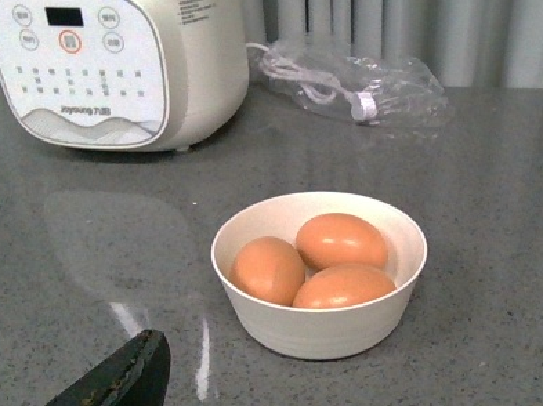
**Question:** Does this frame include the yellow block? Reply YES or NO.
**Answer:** NO

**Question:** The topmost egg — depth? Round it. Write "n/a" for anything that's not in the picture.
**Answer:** 32 centimetres

